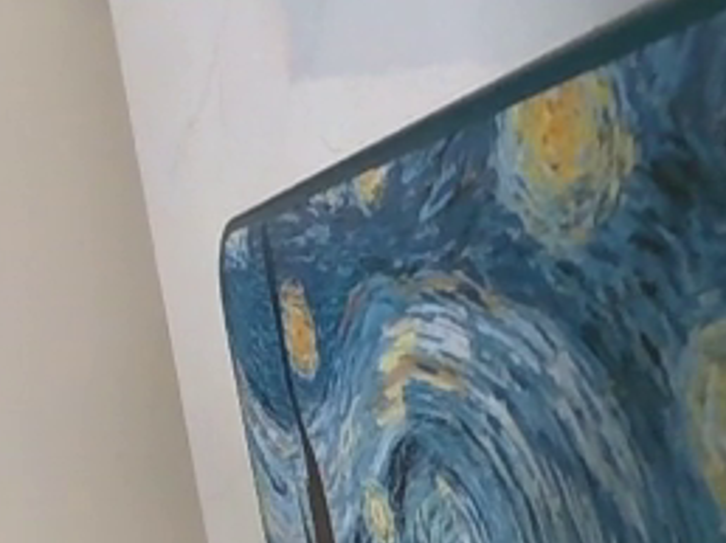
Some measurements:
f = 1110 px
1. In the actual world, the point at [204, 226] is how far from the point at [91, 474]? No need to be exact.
~10 in.
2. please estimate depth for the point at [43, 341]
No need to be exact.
~27 in.
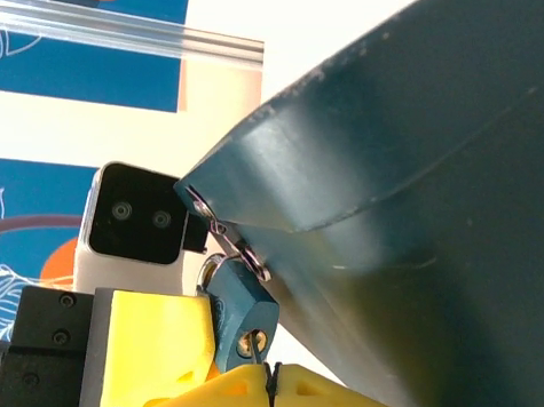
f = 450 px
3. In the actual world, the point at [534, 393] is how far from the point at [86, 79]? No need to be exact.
~31 in.
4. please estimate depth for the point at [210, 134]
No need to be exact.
~31 in.
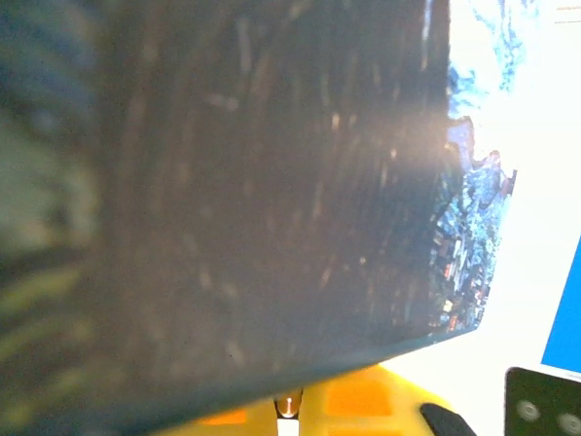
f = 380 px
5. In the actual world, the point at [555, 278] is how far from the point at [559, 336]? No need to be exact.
~3 in.
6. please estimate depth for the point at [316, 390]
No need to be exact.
~3 in.
